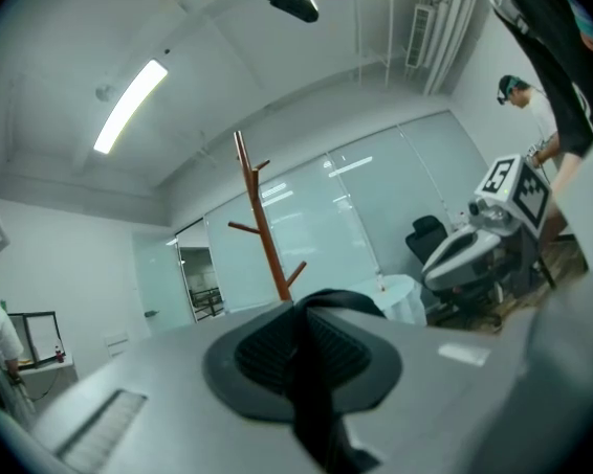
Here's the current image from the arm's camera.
From the lens, pixel 369,184 is about one hundred eighty-four centimetres away.
The distance of pixel 279,196 from pixel 311,215 is about fifty-four centimetres.
The Euclidean distance from pixel 401,227 to pixel 369,184 measures sixty-seven centimetres.
Looking through the camera, pixel 279,196 is about two hundred fourteen centimetres away.
From the lens, pixel 369,183 is about one hundred eighty-four centimetres away.
